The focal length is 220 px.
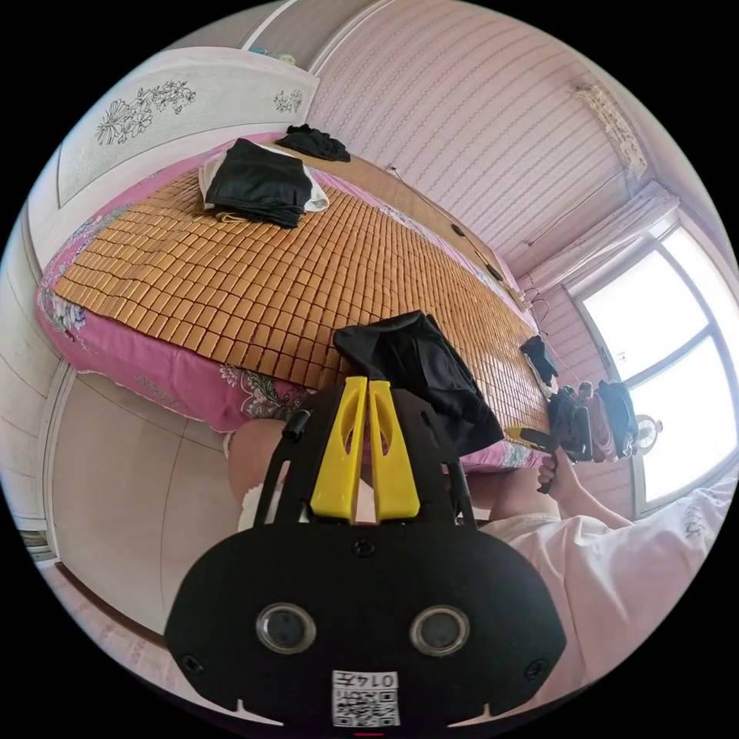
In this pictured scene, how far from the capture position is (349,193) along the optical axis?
700 mm

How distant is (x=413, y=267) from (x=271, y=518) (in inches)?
29.04

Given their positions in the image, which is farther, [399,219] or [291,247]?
[399,219]

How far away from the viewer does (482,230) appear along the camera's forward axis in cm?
161.9

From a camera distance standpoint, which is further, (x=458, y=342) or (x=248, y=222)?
(x=458, y=342)

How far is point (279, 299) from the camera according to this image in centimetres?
32.9

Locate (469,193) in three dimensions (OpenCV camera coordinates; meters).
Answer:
(0.838, -1.562, 1.337)

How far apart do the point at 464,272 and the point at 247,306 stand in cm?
97.9

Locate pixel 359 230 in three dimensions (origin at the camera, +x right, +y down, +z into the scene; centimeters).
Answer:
(-3.9, -45.3, 58.4)

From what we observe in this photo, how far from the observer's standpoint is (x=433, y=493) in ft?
0.207

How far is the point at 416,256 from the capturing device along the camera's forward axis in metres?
0.706

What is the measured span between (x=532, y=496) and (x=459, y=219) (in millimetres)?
2113

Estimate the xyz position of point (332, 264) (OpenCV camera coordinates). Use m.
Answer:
(-0.088, -0.249, 0.440)

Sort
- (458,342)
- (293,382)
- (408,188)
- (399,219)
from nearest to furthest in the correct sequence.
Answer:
(293,382) < (458,342) < (399,219) < (408,188)

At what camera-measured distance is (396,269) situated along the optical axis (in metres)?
0.586

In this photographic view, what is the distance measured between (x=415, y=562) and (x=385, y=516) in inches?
0.74

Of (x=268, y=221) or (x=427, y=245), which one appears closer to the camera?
(x=268, y=221)

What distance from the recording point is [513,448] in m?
0.542

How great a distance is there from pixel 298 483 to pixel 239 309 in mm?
310

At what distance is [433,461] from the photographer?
73mm

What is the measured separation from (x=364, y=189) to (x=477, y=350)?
35.88 inches

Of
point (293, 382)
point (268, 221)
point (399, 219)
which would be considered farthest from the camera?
point (399, 219)

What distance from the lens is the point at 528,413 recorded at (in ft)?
2.280
